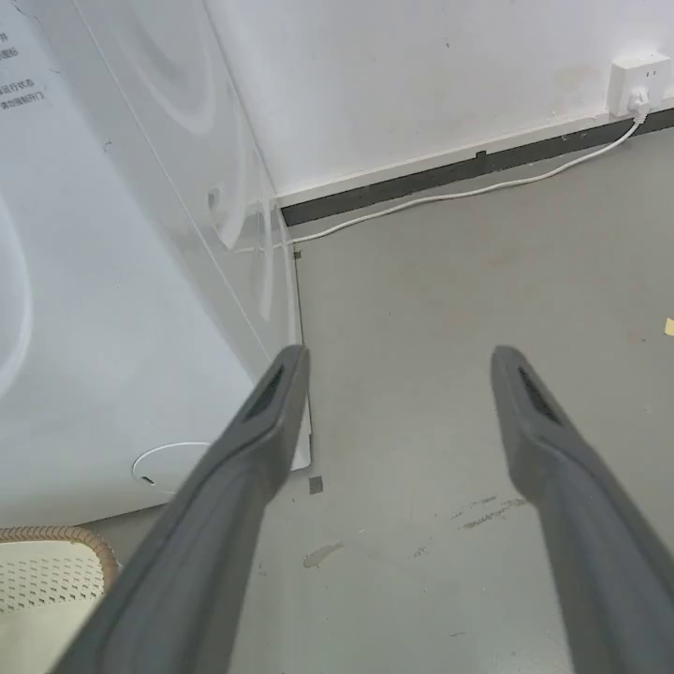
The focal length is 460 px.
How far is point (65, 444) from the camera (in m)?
0.407
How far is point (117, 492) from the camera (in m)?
0.484
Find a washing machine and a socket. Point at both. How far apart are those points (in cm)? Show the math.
Washing machine: at (46, 296), depth ≈ 29.4 cm
Socket: at (637, 71), depth ≈ 77.9 cm
Gap across the image ≈ 78.3 cm
Depth gap = 77.9 − 29.4 = 48.5 cm
Distance = √(gap across the image² + depth gap²) = √(78.3² + 48.5²) = 92.1 cm
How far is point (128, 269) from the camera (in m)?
0.292
